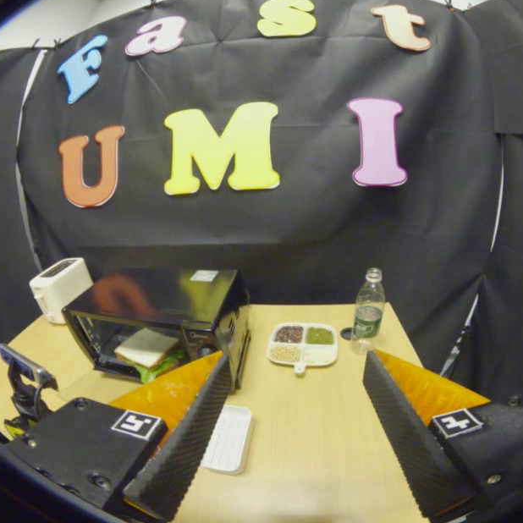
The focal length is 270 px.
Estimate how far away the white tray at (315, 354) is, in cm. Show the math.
Physical size ≈ 15.6 cm
Edge pixels: (268, 347), (337, 347)
Apparent size = 337 - 268 = 69 px
Distance from the camera = focal length · physical size / apparent size = 270 · 15.6 / 69 = 61.0 cm
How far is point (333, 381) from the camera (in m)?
0.492
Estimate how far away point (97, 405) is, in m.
0.064
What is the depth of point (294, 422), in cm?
39.2
